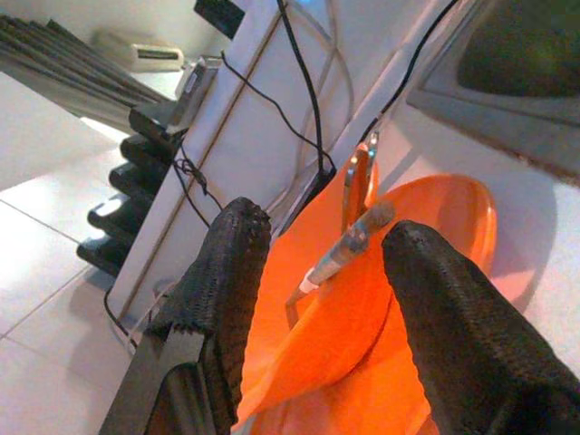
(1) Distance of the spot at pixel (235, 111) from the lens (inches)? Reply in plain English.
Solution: Its depth is about 21.8 inches.
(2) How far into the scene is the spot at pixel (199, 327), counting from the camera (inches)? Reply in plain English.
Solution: The camera is 2.4 inches from the spot at pixel (199, 327).
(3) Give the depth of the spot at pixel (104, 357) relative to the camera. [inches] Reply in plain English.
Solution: It's about 26.6 inches away.
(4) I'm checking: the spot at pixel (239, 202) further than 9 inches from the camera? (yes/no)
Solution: no
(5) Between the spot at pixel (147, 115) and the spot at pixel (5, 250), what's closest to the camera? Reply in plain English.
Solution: the spot at pixel (147, 115)
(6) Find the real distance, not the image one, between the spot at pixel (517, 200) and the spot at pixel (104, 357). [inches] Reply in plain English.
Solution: That's roughly 28.6 inches.
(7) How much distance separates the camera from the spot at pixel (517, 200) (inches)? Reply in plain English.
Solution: The spot at pixel (517, 200) sits about 6.9 inches away.
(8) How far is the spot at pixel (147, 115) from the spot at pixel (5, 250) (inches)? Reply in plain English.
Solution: It's about 17.3 inches.
